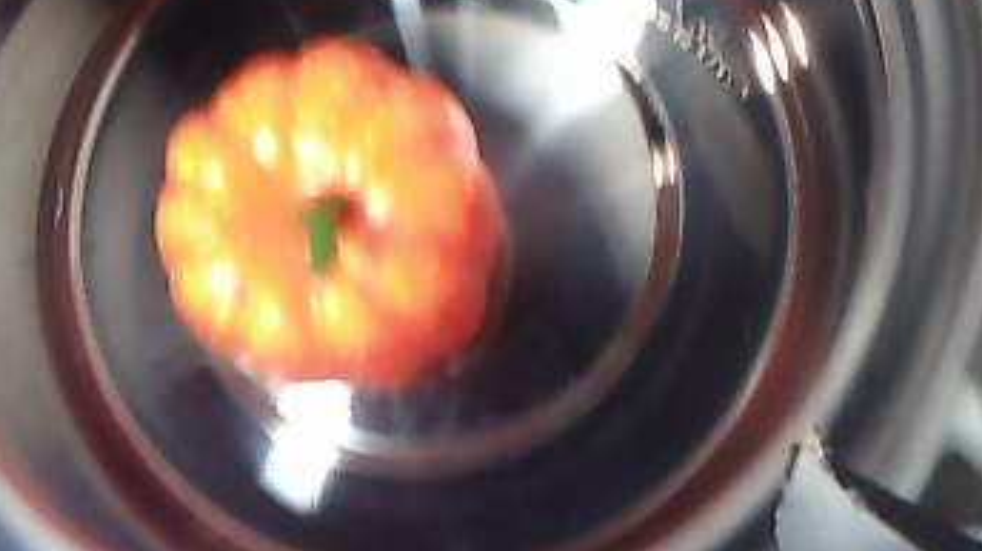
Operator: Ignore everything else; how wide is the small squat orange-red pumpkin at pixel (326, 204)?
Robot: 8 centimeters.
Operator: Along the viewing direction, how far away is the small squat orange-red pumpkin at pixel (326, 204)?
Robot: 27 centimeters.
